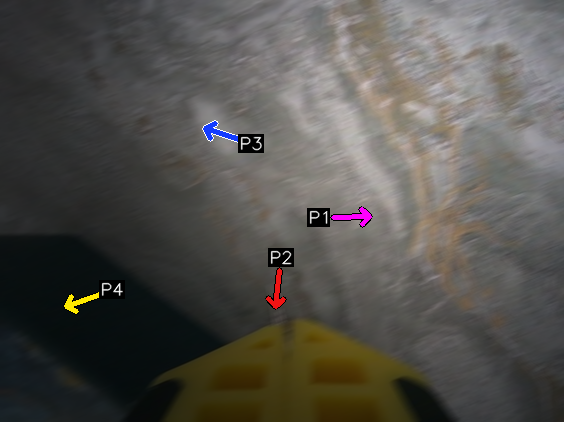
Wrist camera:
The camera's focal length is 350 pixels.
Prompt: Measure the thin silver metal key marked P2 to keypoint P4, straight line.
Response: Approximately 8.1 cm

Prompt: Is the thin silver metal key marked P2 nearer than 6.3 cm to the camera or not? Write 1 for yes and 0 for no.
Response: 0

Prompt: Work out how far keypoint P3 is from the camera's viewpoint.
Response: Approximately 16.3 cm

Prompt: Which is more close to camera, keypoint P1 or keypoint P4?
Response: Keypoint P4

